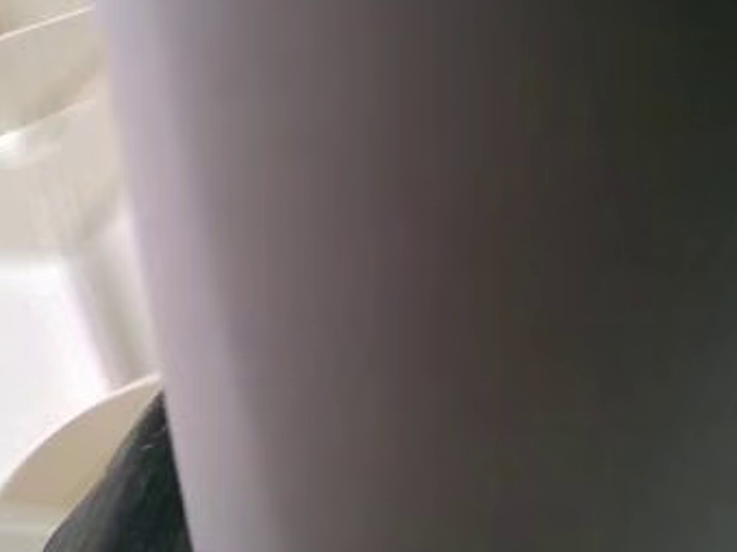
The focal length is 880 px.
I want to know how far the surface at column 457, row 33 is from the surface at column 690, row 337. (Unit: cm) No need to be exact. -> Estimated: 2 cm.
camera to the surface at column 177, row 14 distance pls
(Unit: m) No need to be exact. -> The camera is 0.05 m from the surface at column 177, row 14.
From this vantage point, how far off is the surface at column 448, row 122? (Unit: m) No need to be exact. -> It's about 0.05 m away.
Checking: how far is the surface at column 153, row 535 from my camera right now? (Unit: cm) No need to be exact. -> Around 7 cm.
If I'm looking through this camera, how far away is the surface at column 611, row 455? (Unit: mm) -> 56 mm from the camera.
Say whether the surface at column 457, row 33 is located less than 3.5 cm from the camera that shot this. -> Nope.
